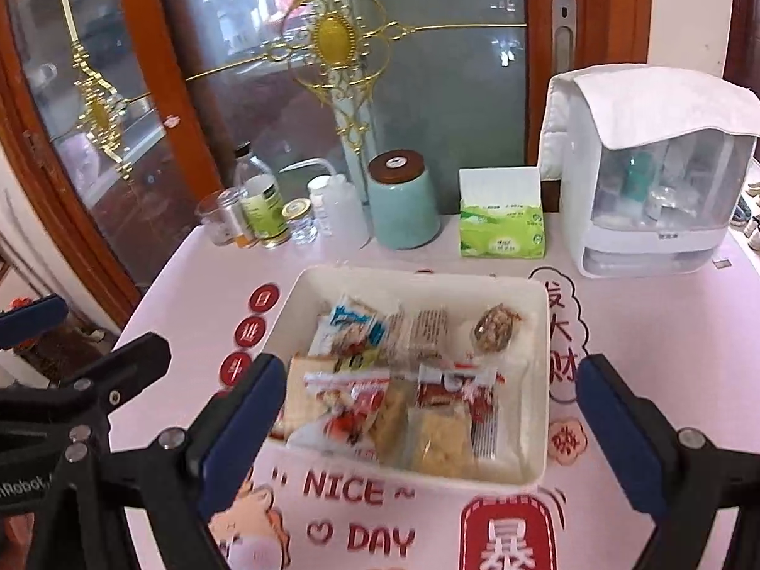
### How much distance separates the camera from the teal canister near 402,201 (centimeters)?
Looks like 56.3 cm.

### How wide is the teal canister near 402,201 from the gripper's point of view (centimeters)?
About 9.8 cm across.

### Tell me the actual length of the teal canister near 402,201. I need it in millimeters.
Estimated 156 mm.

